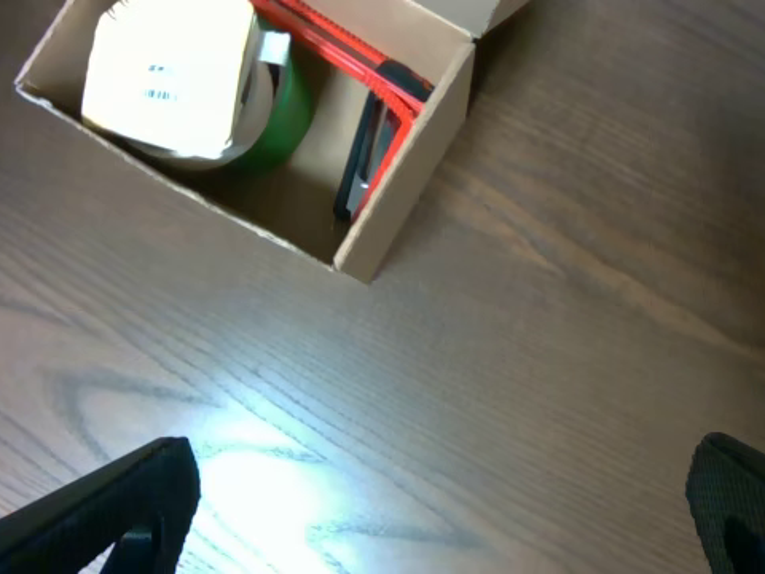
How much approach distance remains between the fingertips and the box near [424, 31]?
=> 22.4 centimeters
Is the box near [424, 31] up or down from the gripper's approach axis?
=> up
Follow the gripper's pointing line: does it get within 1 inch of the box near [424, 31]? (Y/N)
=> N
